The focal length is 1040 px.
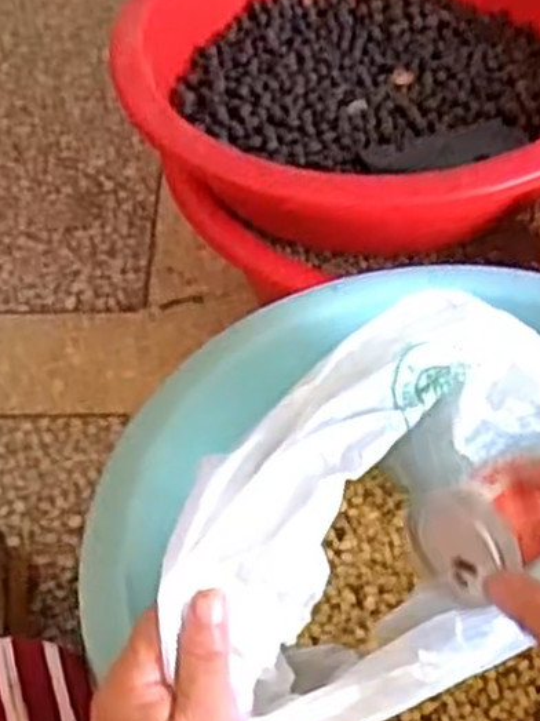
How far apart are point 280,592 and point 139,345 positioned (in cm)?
81.6

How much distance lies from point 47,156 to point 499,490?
1.16 m

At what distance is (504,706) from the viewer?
572 mm

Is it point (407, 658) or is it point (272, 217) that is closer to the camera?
point (407, 658)

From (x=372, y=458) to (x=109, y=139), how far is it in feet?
3.65

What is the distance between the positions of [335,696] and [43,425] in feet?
2.53

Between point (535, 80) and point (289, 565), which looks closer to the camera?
point (289, 565)

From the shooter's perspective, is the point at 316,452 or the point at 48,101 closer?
the point at 316,452

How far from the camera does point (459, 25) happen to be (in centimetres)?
117.1

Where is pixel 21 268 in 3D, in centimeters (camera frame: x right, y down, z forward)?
(-30.7, -11.3, 133.0)

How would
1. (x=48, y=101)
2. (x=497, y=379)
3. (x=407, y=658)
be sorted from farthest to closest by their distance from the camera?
(x=48, y=101), (x=497, y=379), (x=407, y=658)

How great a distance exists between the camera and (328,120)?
41.50 inches

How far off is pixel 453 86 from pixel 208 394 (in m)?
0.58

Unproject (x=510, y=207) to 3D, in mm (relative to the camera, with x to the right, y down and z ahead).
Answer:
(224, -142, 965)

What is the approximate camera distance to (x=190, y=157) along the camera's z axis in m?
0.99

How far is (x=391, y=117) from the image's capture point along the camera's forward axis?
1045 mm

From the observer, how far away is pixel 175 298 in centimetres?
126.9

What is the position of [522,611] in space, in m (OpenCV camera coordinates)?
(0.101, 0.100, 0.405)

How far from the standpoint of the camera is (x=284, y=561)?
0.44 meters

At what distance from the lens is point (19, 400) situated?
118.9 centimetres

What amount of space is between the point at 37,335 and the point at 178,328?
6.43 inches

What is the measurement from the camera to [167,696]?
16.11 inches

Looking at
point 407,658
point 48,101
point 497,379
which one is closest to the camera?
point 407,658
